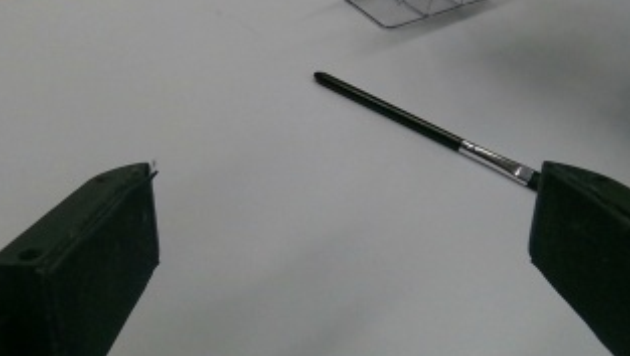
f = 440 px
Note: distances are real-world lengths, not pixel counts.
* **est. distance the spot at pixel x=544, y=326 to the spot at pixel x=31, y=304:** 0.195 m
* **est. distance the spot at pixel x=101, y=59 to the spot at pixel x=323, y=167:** 0.165 m
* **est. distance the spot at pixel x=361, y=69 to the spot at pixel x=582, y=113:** 0.149 m
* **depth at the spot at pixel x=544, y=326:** 0.192 m
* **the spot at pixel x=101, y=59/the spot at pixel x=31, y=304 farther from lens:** The spot at pixel x=101, y=59
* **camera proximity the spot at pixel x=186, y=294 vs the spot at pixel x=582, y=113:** The spot at pixel x=186, y=294
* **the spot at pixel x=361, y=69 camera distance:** 0.298 m
